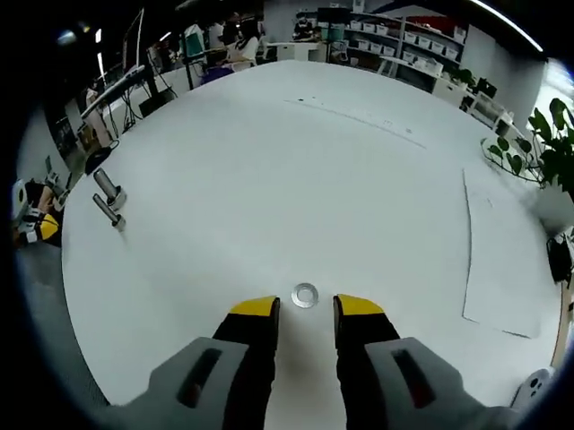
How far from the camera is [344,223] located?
0.557ft

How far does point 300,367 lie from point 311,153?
0.226 metres

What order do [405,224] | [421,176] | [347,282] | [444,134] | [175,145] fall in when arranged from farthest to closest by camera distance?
[444,134] > [175,145] > [421,176] > [405,224] > [347,282]

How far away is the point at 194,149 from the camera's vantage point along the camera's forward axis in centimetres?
25.2

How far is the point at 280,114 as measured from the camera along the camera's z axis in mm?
306

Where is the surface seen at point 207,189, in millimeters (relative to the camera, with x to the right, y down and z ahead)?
(-103, -27, 198)

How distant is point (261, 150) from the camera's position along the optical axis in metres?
0.238

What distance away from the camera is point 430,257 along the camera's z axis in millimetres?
145

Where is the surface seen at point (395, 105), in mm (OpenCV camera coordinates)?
(235, -263, 363)

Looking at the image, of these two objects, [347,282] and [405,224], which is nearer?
[347,282]

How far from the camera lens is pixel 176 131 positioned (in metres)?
0.302

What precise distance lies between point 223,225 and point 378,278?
14.5 centimetres

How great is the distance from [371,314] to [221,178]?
0.660ft

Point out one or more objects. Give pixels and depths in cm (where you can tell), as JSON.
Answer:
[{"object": "small silver washer", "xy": [305, 295], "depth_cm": 13.2}, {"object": "potted plant", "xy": [552, 152]}, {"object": "white table", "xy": [296, 179], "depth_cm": 20.4}, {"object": "white paper sheet", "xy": [507, 260]}]

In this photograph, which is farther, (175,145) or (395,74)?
(395,74)

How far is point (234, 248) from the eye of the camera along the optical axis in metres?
0.155

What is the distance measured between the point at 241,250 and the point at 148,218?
0.445ft

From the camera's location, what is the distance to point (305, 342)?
0.363 feet
